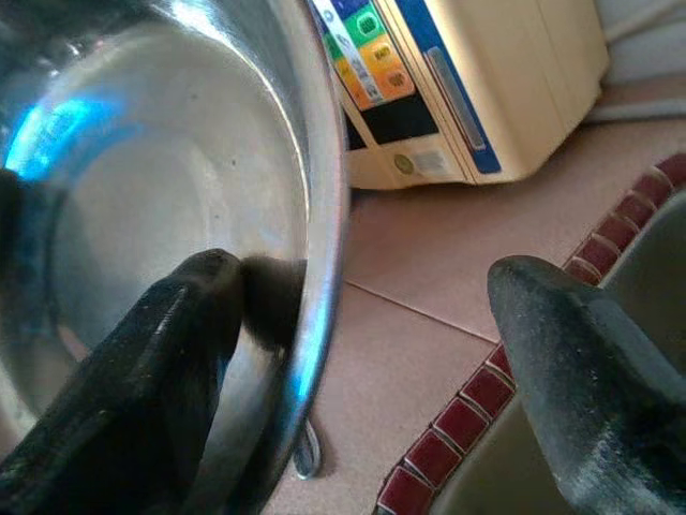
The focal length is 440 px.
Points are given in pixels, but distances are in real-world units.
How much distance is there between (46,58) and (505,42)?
0.231m

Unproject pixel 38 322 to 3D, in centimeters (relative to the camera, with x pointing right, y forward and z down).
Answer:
(-9.7, 13.6, 2.3)

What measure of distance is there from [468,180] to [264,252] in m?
0.232

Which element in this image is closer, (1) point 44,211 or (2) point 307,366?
(2) point 307,366

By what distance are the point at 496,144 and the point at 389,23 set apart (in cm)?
9.9

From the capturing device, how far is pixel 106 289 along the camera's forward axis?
0.130 metres

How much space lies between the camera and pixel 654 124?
0.919 ft

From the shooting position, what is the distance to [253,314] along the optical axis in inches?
4.01

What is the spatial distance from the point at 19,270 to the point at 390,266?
0.783 ft

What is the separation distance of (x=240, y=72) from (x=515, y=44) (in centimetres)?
20.7

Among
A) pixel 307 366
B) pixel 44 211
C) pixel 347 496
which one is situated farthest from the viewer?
pixel 347 496

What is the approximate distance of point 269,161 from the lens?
10.9 cm

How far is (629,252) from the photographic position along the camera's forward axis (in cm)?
23.1

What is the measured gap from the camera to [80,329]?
0.132 metres

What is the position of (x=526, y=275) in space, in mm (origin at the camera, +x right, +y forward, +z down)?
(36, 84, 5)

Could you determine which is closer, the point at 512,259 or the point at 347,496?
the point at 512,259

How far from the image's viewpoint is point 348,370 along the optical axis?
263mm

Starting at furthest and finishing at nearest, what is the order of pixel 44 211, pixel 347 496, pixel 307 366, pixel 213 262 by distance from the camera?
pixel 347 496 > pixel 44 211 > pixel 213 262 > pixel 307 366

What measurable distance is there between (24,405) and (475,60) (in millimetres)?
259

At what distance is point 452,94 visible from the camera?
26.4cm

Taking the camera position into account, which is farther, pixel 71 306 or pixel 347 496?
pixel 347 496

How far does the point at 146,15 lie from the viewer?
12.5cm

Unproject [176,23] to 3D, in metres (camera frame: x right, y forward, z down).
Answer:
(-0.047, 0.121, -0.064)
